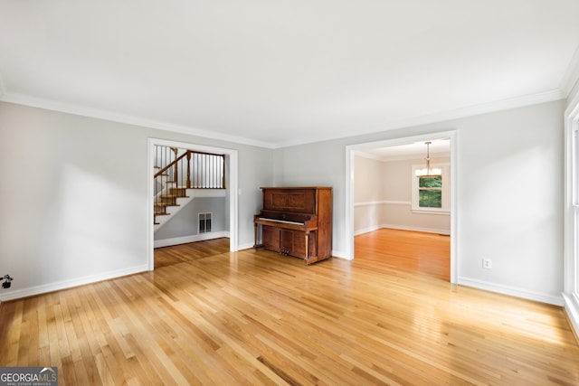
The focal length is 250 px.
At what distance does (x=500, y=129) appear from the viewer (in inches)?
123

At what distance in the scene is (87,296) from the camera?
9.97ft

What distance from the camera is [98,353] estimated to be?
1.98 metres

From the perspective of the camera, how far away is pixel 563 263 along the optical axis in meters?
2.76

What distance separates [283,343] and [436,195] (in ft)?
24.5

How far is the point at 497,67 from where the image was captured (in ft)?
7.47

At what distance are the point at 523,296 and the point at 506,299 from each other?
230 mm

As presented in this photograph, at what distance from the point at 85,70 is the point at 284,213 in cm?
349

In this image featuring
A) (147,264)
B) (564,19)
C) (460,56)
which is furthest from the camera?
(147,264)

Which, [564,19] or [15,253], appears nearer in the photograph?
[564,19]

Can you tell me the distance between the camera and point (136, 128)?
12.7ft

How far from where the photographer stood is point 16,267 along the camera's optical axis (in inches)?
118

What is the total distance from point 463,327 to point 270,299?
1.98 m

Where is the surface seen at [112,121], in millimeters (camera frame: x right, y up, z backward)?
(-2612, 1056, -3650)

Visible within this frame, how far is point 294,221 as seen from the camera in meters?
4.67

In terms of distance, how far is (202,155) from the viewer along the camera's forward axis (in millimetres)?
6945

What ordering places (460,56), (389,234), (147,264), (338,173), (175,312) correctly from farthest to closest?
(389,234) > (338,173) > (147,264) > (175,312) > (460,56)

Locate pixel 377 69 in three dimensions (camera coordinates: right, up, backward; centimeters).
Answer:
(83, 116, -232)

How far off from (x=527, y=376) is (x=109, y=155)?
16.5ft

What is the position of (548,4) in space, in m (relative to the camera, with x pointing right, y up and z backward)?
(1.57, 1.14, -1.49)

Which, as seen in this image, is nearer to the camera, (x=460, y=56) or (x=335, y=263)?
(x=460, y=56)

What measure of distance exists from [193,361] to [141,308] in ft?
4.03
